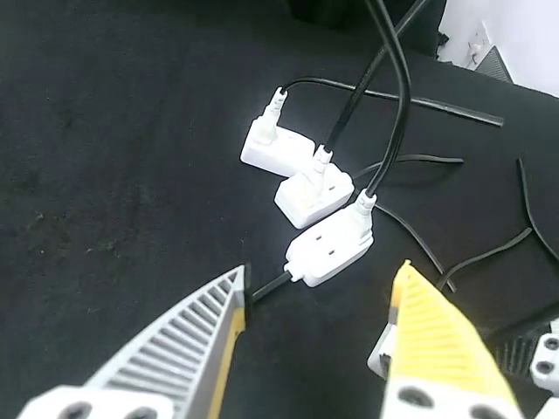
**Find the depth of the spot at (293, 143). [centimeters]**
27.4cm

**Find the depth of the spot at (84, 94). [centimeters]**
28.2cm

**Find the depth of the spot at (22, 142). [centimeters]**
24.9cm

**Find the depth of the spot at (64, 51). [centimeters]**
30.2cm

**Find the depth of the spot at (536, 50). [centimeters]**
98.8cm

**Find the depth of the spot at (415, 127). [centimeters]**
34.5cm

